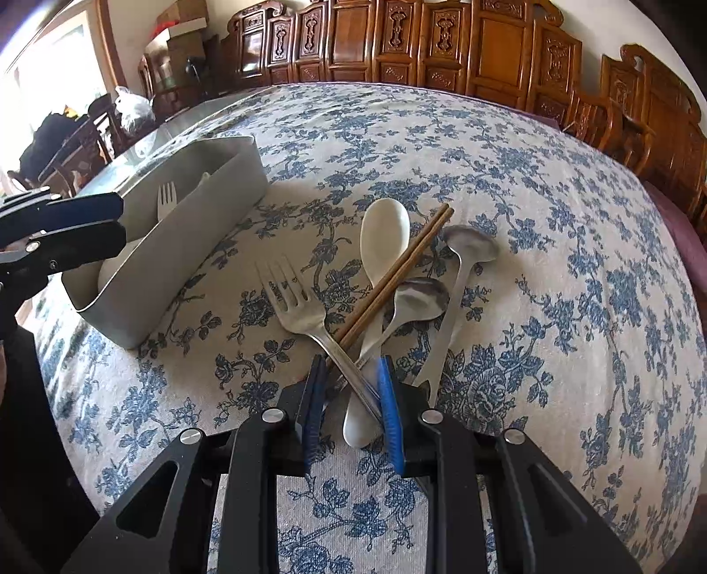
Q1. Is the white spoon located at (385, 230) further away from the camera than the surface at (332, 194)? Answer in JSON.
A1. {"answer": false}

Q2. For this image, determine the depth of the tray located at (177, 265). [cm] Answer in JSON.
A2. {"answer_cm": 16.8}

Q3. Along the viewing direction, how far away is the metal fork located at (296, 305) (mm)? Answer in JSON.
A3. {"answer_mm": 163}

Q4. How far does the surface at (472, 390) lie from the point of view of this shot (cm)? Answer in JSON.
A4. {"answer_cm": 12.6}

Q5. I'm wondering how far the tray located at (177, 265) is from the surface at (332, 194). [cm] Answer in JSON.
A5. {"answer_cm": 14.2}

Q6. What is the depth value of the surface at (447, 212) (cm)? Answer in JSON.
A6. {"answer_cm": 18.5}

